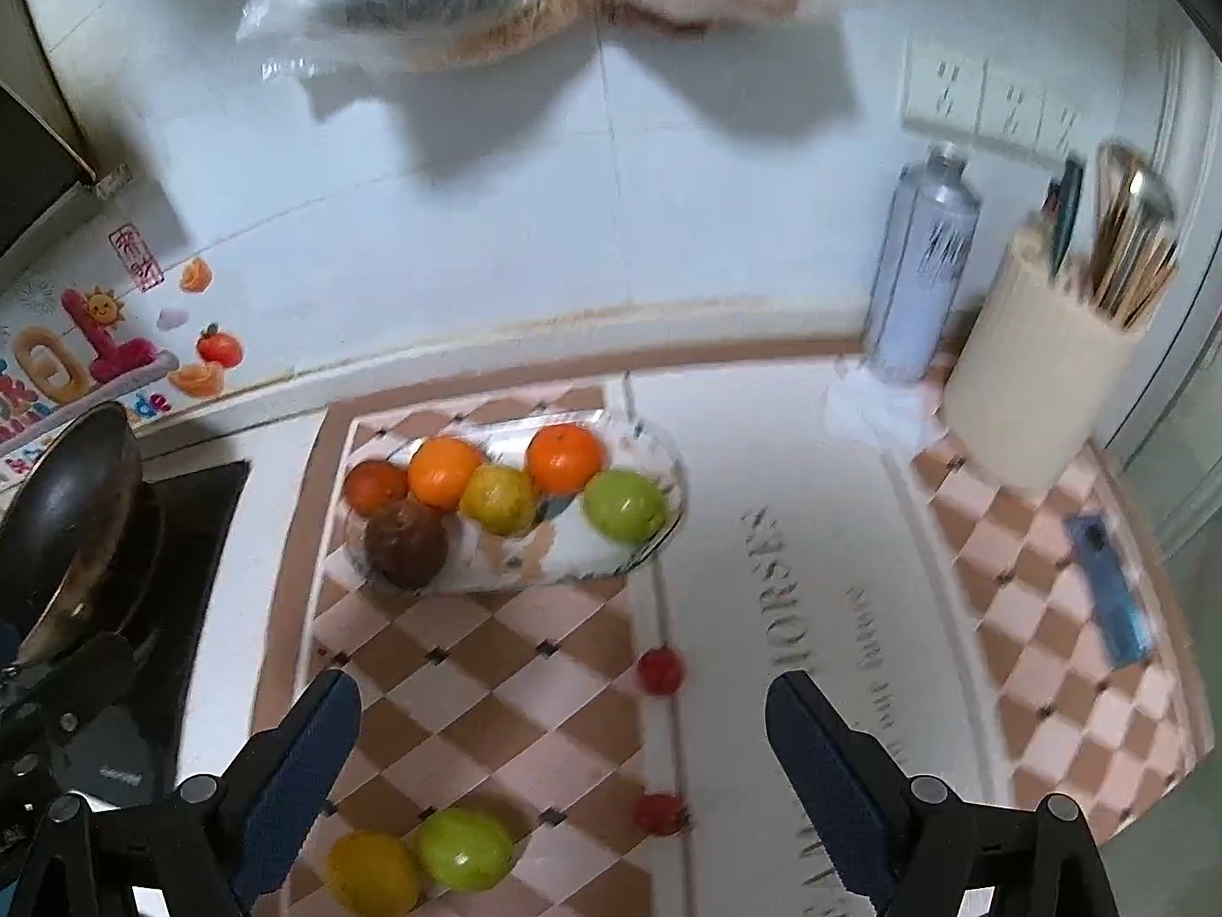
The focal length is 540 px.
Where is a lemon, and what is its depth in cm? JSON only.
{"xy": [372, 878], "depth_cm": 25.7}
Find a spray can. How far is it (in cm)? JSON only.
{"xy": [931, 209], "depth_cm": 30.9}
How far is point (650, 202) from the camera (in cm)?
40.5
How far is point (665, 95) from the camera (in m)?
0.318
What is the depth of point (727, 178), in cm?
38.1
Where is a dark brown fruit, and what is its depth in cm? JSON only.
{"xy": [406, 537], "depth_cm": 37.5}
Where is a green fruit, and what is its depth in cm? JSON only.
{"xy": [625, 505], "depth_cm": 37.0}
